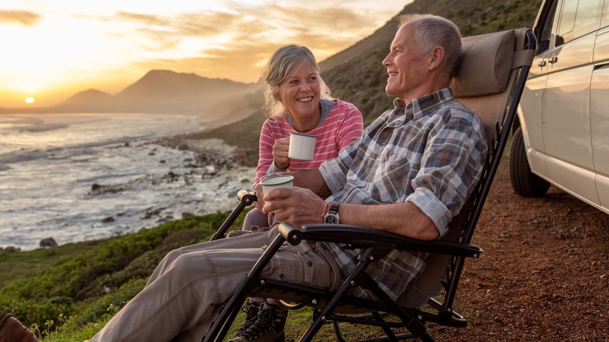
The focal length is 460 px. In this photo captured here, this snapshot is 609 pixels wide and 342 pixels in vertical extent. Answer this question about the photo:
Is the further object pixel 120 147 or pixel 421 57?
pixel 120 147

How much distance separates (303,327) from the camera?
3.30 m

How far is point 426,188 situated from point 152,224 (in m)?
12.3

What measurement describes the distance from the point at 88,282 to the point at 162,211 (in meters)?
6.90

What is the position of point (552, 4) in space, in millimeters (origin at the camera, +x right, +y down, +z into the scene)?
(2555, -1716, 4718)

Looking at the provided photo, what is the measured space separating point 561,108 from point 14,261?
11.6 meters

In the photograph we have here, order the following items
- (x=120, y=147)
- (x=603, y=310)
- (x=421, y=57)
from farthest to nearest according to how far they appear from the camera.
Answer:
(x=120, y=147) → (x=603, y=310) → (x=421, y=57)

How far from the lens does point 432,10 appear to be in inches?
1933

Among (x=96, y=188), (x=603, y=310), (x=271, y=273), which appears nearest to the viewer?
(x=271, y=273)

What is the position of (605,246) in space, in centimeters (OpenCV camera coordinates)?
(268, 67, 410)

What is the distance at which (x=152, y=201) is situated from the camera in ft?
53.7

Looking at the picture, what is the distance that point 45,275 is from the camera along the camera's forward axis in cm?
858

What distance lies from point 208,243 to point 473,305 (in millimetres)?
2038

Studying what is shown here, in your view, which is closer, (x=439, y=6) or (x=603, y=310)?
(x=603, y=310)

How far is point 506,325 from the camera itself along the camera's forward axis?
301 cm

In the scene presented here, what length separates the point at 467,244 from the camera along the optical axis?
6.63 ft

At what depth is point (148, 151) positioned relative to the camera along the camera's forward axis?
115 feet

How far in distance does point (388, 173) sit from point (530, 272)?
2.23 metres

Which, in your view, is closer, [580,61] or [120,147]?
[580,61]

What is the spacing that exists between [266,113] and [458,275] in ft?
7.44

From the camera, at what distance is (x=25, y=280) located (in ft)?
28.5

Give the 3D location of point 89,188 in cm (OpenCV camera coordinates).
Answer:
(-973, 81, 2054)

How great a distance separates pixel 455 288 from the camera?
227 cm
